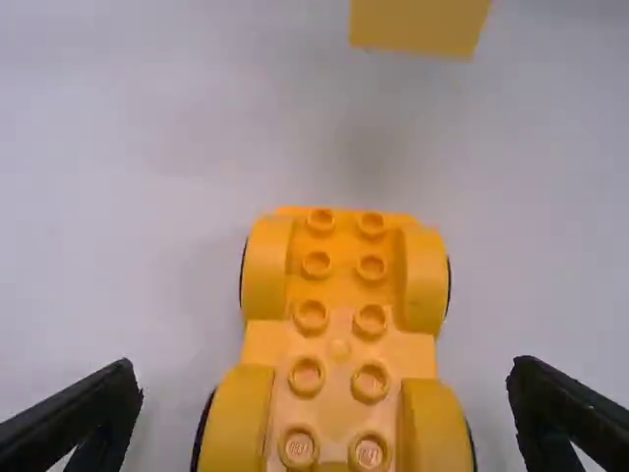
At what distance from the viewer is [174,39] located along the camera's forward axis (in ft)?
0.748

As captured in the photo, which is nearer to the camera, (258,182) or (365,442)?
(365,442)

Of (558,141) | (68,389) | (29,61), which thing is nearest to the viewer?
(68,389)

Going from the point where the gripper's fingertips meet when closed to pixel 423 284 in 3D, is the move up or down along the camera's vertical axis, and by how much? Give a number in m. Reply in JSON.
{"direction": "up", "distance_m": 0.022}

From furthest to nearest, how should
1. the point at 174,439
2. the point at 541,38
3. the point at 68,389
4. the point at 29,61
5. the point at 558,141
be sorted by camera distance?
the point at 541,38
the point at 29,61
the point at 558,141
the point at 174,439
the point at 68,389

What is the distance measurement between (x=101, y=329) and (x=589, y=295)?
0.169 m

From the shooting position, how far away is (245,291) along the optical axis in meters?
0.106

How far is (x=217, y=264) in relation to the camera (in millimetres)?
140

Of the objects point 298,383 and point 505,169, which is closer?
point 298,383

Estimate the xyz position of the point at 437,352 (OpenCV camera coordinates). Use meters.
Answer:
(0.037, 0.036, 0.123)

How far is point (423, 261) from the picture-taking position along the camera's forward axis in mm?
106

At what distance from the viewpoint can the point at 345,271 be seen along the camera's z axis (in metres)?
0.115

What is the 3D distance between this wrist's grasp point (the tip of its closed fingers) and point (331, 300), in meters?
0.023

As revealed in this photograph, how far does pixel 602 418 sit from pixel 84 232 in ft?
0.540

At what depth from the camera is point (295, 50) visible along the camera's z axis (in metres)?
0.225

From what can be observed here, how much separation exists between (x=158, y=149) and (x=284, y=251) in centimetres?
10.1

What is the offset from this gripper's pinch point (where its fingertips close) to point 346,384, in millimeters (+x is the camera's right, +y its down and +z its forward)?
(5, 2, 1)

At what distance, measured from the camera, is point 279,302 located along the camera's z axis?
10.5 cm

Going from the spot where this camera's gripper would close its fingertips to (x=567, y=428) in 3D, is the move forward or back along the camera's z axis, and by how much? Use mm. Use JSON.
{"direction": "back", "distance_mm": 22}

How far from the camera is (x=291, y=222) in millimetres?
118

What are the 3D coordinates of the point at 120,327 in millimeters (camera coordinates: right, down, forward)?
(-66, 29, 125)

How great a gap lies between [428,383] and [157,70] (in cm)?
20.8

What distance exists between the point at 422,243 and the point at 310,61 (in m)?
0.154

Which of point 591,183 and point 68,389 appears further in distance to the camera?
point 591,183

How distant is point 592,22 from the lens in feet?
0.849

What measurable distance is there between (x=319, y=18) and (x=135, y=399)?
0.802ft

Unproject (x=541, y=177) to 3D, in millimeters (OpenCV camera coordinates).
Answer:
(98, -28, 171)
